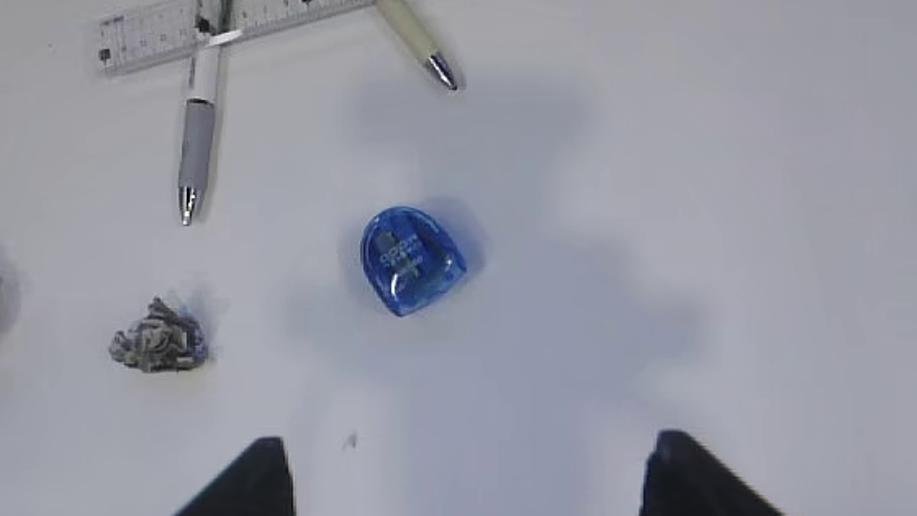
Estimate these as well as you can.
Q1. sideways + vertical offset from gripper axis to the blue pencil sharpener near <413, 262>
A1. 1.5 centimeters to the left and 4.8 centimeters down

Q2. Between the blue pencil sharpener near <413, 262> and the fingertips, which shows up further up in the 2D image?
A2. The blue pencil sharpener near <413, 262>

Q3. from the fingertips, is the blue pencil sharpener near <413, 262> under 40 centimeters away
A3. Yes

